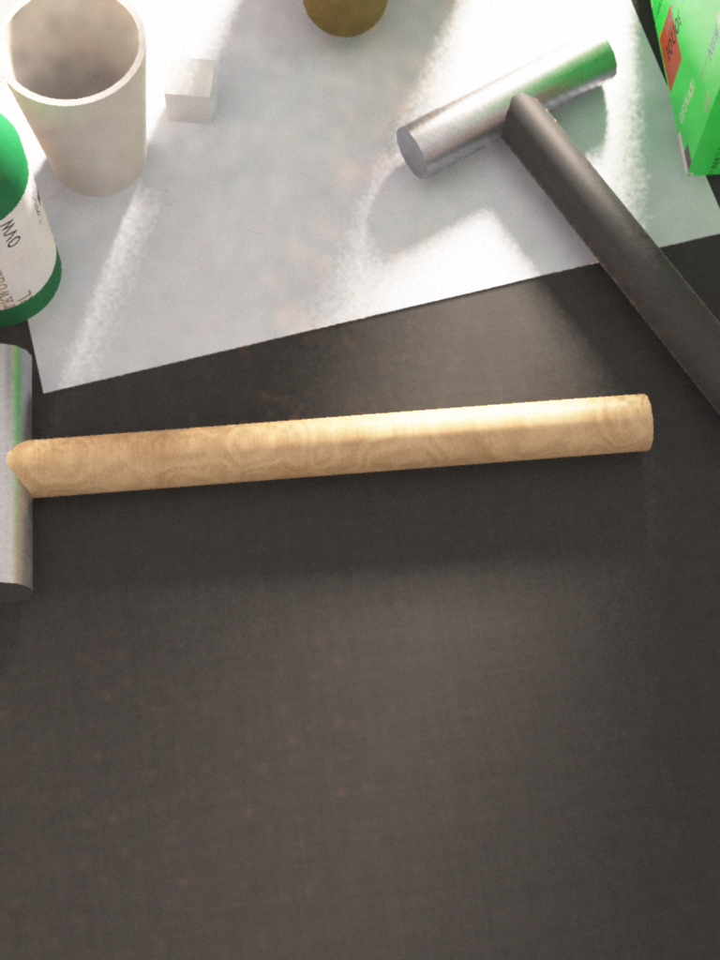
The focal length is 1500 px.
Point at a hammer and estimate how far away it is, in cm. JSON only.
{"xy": [573, 187], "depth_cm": 69.1}
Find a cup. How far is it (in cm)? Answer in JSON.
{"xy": [77, 67], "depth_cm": 69.7}
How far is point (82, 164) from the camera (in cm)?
68.3
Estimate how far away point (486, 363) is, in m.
0.683
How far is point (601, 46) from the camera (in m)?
0.719
